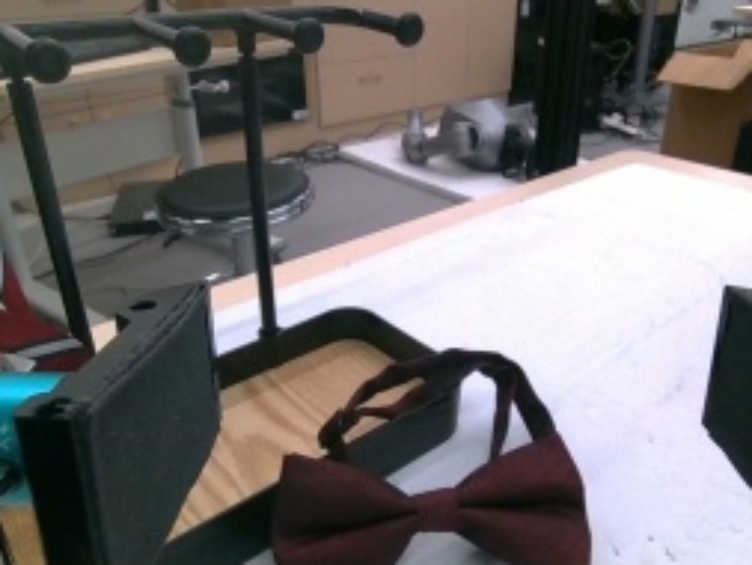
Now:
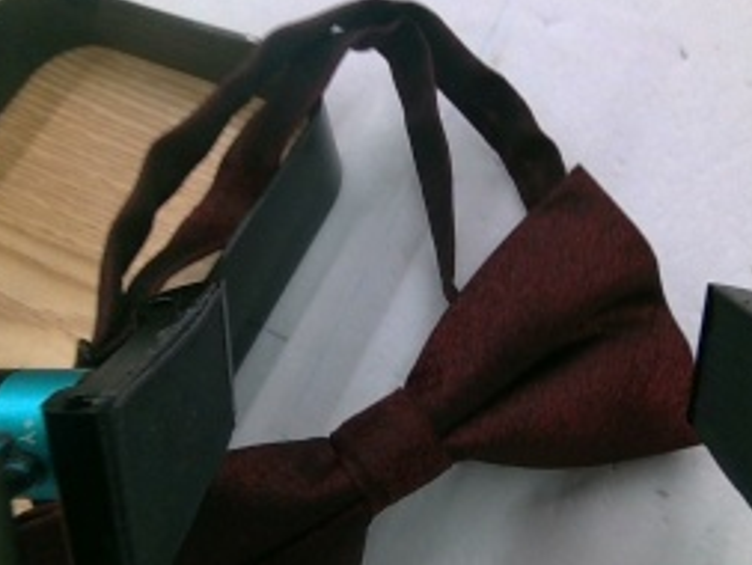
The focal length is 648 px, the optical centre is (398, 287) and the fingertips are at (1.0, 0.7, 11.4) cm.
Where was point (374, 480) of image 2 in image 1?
[425, 509]
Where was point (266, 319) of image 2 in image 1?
[393, 473]
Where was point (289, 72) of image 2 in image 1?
[442, 370]
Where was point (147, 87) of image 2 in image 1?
[380, 363]
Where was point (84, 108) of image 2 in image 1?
[349, 362]
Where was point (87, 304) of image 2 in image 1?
[316, 429]
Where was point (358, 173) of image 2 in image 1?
[463, 433]
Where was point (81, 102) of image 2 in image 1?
[348, 359]
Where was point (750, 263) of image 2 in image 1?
[647, 535]
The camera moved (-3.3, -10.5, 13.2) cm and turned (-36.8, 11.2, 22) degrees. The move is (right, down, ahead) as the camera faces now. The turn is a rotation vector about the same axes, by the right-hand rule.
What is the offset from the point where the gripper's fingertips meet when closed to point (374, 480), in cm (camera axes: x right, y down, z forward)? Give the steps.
In image 1: (425, 509)
Lens distortion: small
With the camera's turn undone = (425, 509) rotated by (36.8, -11.2, -22) degrees = (296, 86)
Disparity in y = 86 - 480 = -394 px
Pixels from centre = 86 - 287 = -201 px
Depth = (focal length * move down - pixels from centre * move ahead) / disparity = (648 * (-10.5) - (-201) * 13.2) / (-394) = (-6804 - (-2653.2)) / (-394) = -4150.8 / (-394) = 10.5 cm
Right of the camera = (x - centre x) * depth / focal length = (374 - 398) * 10.5 / 648 = -0.4 cm
Down from the camera = (y - centre y) * depth / focal length = (480 - 287) * 10.5 / 648 = 3.1 cm
Offset = (right, down, depth) - fingertips = (-0.4, 3.1, 10.5) - (1.0, 0.7, 11.4) = (-1.4, 2.4, -0.9) cm
Between the fingers? no
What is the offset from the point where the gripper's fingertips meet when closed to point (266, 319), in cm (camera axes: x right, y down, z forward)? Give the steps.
In image 1: (393, 473)
Lens distortion: small
With the camera's turn undone = (393, 473) rotated by (36.8, -11.2, -22) degrees = (251, 64)
Disparity in y = 64 - 319 = -255 px
Pixels from centre = 64 - 287 = -223 px
Depth = (focal length * move down - pixels from centre * move ahead) / disparity = (648 * (-10.5) - (-223) * 13.2) / (-255) = (-6804 - (-2943.6)) / (-255) = -3860.4 / (-255) = 15.1 cm
Right of the camera = (x - centre x) * depth / focal length = (266 - 398) * 15.1 / 648 = -3.1 cm
Down from the camera = (y - centre y) * depth / focal length = (319 - 287) * 15.1 / 648 = 0.7 cm
Offset = (right, down, depth) - fingertips = (-3.1, 0.7, 15.1) - (1.0, 0.7, 11.4) = (-4.1, 0.0, 3.7) cm
Between the fingers? no
